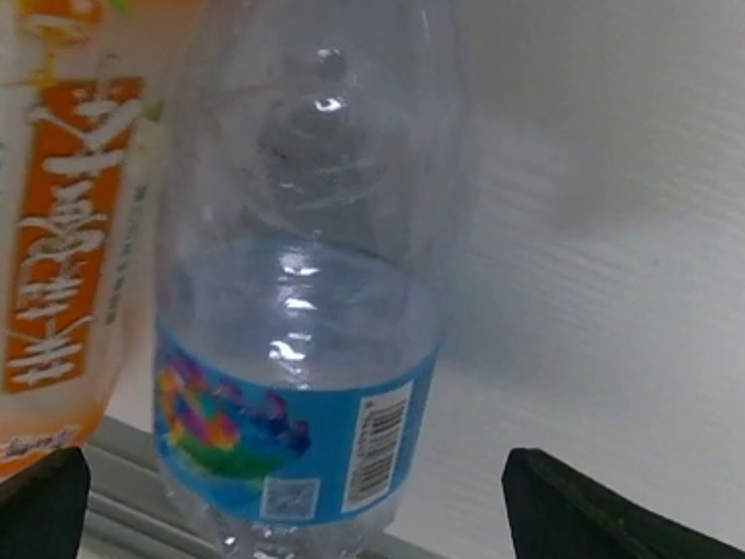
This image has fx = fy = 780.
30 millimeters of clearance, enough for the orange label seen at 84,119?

yes

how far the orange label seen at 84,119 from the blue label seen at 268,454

A straight line from the orange label seen at 84,119 to the blue label seen at 268,454 would be 73 millimeters long.

